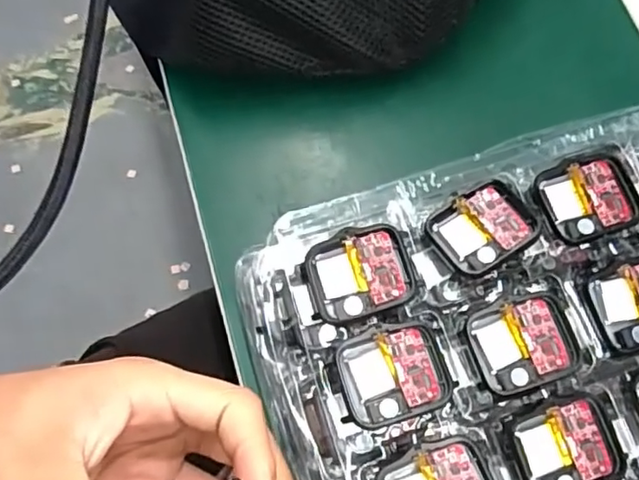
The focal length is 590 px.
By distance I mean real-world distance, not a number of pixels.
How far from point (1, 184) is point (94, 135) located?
19.1 cm

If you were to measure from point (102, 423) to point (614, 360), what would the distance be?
20.3 cm

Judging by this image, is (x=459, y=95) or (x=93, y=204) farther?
(x=93, y=204)

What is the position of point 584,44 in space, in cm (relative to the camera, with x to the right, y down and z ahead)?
(17.6, -12.9, 39.4)

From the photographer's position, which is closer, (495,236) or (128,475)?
(128,475)

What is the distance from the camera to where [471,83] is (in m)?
0.383

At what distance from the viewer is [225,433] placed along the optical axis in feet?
0.695

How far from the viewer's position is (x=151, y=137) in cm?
113.3

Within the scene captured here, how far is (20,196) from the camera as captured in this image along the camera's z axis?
1.132 meters

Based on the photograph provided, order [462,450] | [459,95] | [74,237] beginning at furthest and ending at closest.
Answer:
[74,237] > [459,95] > [462,450]

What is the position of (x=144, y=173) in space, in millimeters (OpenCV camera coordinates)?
(-325, -121, 1130)

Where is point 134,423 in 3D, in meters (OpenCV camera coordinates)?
(-0.067, 0.067, 0.216)

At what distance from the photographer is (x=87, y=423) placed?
0.208m

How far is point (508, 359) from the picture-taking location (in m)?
0.243

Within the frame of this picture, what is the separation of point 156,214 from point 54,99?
314 millimetres

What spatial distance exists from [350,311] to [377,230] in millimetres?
37

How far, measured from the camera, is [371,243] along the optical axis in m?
0.255

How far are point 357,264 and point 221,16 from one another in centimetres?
16.2

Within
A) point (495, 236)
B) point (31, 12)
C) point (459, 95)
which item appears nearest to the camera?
point (495, 236)

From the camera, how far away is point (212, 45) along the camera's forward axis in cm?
34.3

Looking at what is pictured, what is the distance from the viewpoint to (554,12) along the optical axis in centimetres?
39.4

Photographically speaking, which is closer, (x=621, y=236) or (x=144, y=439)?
(x=144, y=439)

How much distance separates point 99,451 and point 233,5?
0.750 ft
